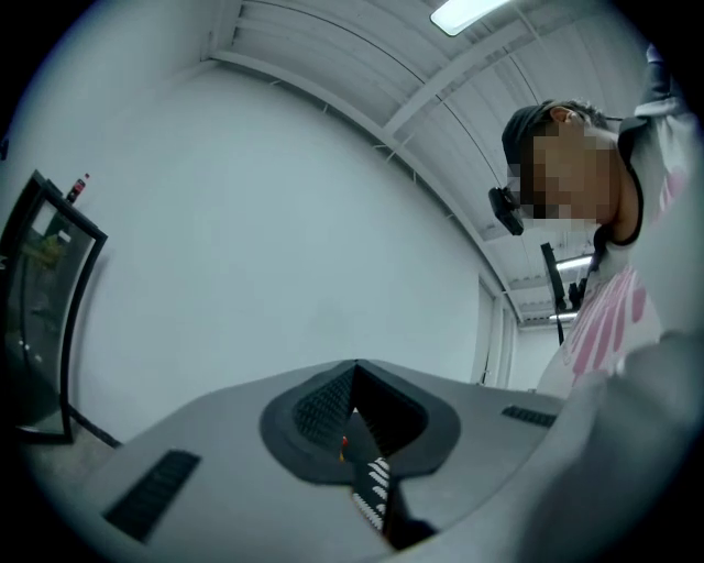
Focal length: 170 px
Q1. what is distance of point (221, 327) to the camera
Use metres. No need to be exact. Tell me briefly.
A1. Point (221, 327) sits 0.49 m from the camera.

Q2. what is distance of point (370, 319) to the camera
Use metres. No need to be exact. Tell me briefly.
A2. Point (370, 319) sits 0.82 m from the camera.

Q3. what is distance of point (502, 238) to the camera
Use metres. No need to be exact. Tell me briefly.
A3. Point (502, 238) sits 1.40 m from the camera.

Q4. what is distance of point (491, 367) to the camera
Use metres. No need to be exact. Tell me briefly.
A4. Point (491, 367) sits 2.07 m from the camera.

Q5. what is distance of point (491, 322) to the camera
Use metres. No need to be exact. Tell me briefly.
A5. Point (491, 322) sits 2.36 m from the camera.

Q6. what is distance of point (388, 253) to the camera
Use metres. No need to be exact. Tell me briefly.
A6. Point (388, 253) sits 0.96 m from the camera.

